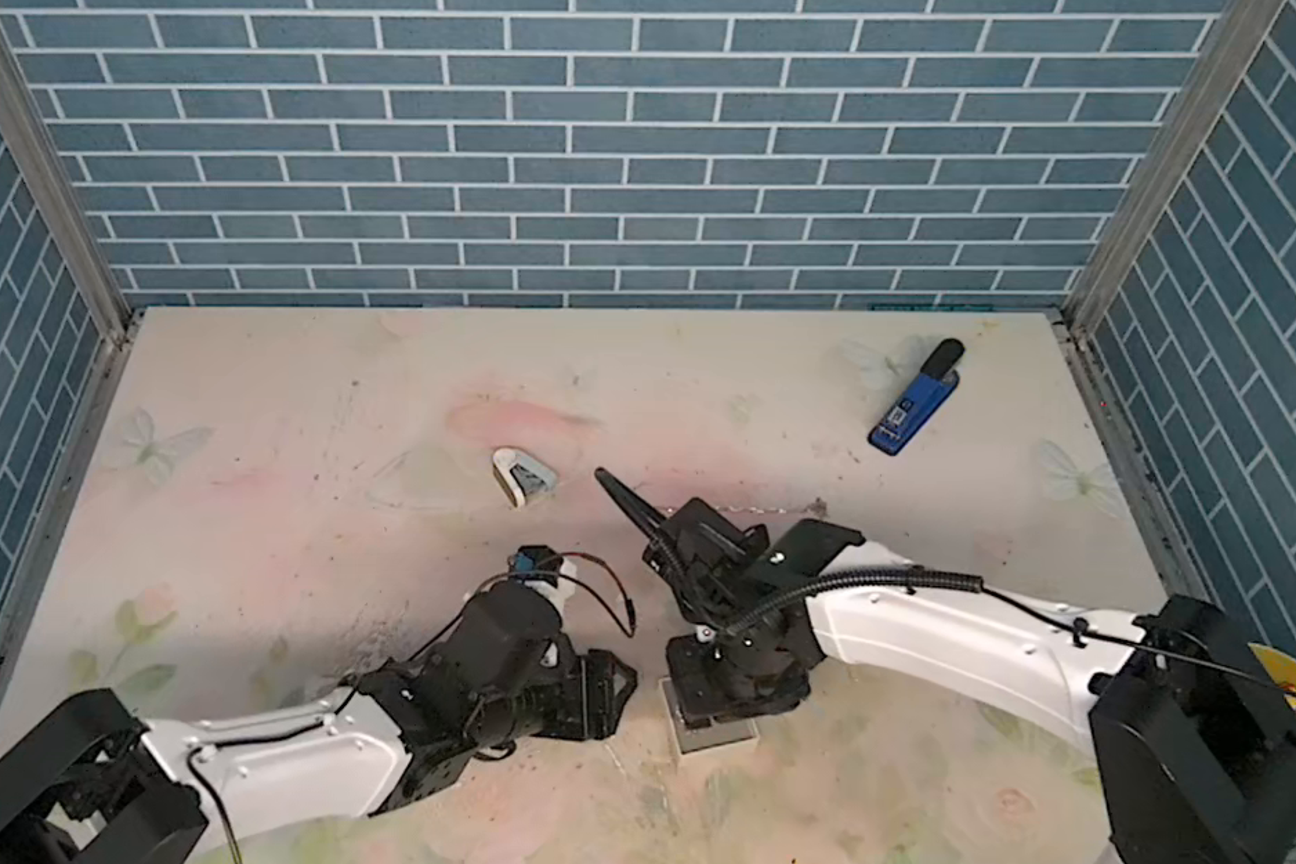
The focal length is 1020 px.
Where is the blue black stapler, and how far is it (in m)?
(904, 420), 1.102 m
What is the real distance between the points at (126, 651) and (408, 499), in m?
0.303
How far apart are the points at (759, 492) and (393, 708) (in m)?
0.538
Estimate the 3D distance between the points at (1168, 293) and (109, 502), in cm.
116.4
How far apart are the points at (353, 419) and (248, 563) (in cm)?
20.0
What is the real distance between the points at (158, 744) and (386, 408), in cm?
67.8
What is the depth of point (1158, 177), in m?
1.099
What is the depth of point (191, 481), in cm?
108.3
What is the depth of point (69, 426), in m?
1.182
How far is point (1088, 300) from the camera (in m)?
1.240
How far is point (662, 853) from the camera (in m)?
0.843
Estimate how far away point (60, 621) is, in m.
0.978
